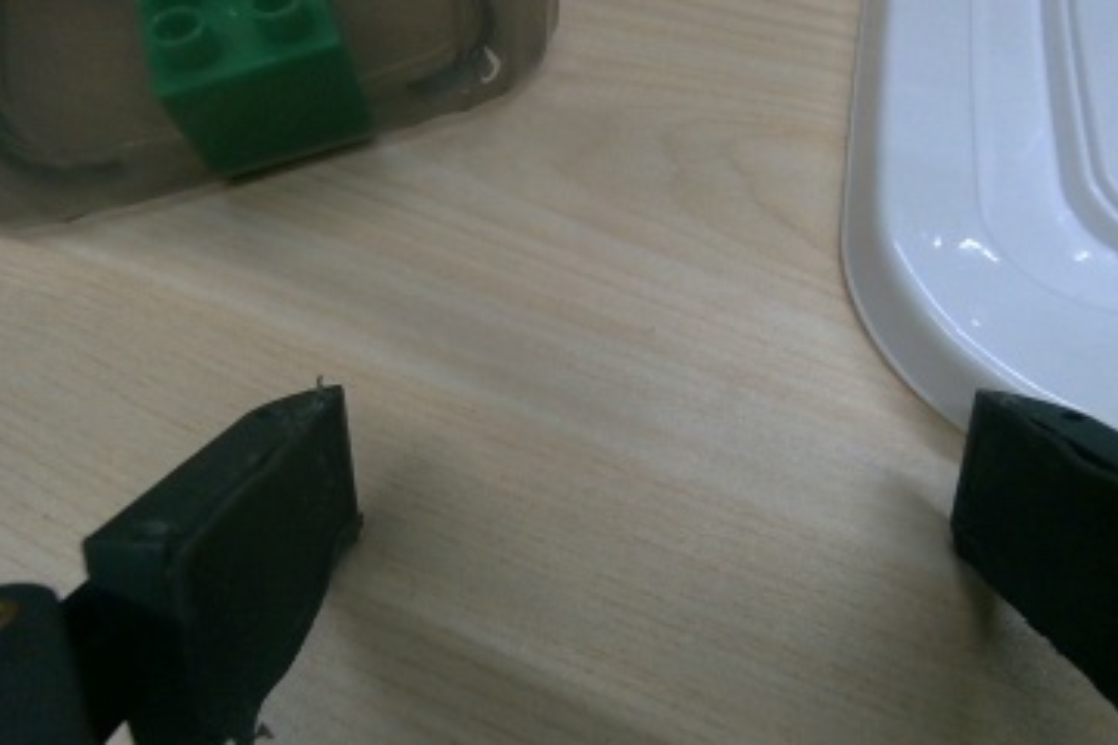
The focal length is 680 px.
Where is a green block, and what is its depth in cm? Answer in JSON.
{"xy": [253, 72], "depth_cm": 11.3}
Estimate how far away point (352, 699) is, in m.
0.088
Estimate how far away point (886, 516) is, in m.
0.098
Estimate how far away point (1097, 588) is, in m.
0.066
